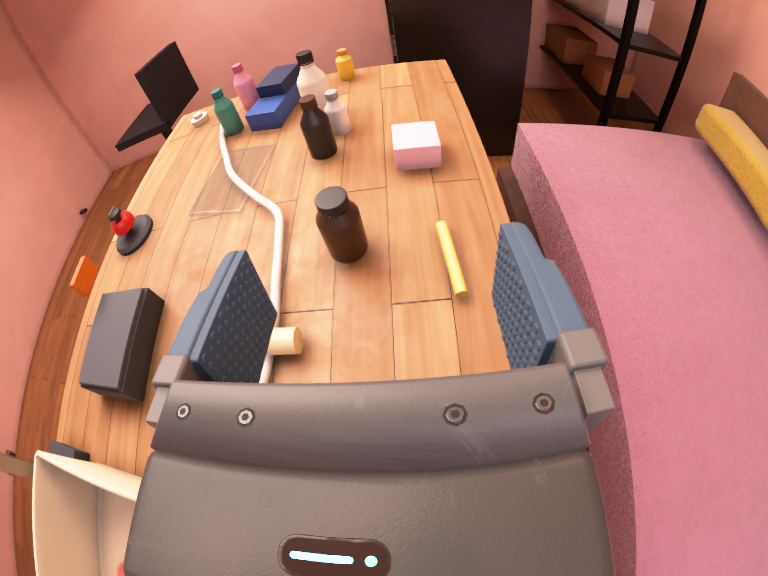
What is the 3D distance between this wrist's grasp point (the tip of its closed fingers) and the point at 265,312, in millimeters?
49

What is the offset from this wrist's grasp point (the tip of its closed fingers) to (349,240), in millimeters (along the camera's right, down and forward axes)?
(-42, -57, 312)

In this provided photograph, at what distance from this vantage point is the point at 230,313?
0.350 ft

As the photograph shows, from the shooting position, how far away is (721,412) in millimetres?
516

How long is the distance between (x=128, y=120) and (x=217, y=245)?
252.4cm

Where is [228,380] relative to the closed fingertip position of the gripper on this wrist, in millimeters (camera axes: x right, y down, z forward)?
(-48, 37, -30)

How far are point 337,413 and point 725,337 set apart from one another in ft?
3.696

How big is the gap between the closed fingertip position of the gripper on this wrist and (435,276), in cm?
33.7

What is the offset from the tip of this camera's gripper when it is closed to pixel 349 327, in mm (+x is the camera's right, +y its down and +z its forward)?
(-42, 58, 308)

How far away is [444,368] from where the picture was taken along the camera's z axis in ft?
1.297

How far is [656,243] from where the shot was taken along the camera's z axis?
2.565ft

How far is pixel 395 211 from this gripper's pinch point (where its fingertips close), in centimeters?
41.3

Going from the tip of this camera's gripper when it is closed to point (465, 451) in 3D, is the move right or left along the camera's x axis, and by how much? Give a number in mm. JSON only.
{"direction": "right", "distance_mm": 18}

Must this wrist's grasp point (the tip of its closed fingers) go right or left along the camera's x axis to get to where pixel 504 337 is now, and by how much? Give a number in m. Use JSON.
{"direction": "right", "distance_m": 0.048}

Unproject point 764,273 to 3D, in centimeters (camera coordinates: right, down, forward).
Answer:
(136.7, -5.2, 65.1)

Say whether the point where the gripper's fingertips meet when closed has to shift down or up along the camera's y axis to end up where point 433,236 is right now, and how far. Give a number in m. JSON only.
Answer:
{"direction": "up", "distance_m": 0.070}

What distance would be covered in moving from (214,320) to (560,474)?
10.1 cm

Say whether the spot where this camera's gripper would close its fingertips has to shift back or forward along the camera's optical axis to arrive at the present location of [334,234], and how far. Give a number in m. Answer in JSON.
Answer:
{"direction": "forward", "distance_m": 0.296}

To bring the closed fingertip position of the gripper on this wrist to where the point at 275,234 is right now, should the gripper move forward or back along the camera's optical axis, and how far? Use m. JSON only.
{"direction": "forward", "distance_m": 0.389}

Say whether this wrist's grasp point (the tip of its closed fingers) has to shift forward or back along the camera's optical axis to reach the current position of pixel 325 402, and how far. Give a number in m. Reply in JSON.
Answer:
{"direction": "back", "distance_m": 0.066}
